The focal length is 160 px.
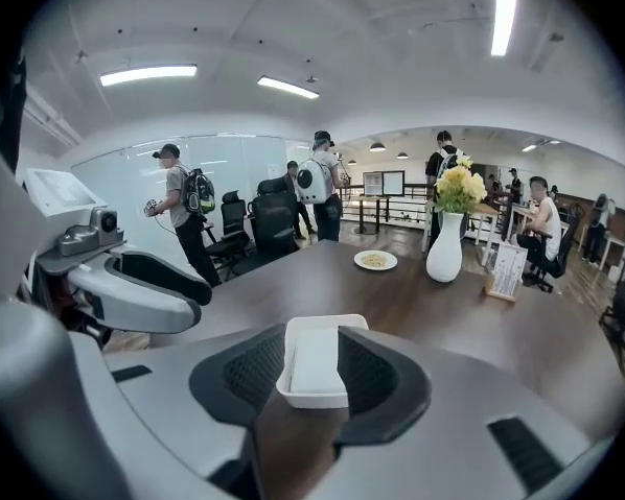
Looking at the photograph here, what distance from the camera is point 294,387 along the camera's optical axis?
0.148 m

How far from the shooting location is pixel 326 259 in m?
0.614

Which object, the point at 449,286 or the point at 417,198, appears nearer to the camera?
the point at 449,286

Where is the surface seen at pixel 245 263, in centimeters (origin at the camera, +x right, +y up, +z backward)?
(-62.3, -12.6, -139.0)

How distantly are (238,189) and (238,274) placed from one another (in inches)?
96.68

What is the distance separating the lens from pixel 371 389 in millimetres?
68

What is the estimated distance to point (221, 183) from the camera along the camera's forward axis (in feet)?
8.907

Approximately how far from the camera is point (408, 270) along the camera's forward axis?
18.48 inches

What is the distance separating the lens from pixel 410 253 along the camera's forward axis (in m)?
2.108

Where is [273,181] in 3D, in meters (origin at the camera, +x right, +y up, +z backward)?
(-0.390, 0.686, -1.470)

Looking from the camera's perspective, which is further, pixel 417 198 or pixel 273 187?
pixel 417 198

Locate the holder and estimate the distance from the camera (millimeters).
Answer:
(317, 389), 145 millimeters

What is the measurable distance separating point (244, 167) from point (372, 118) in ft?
9.710

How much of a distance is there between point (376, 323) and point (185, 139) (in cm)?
373.0

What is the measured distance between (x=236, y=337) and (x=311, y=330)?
0.196 m

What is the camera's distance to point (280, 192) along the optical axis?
57.62 inches

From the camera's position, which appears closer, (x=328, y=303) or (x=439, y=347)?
(x=439, y=347)

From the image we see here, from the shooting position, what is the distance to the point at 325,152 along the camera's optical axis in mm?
1477
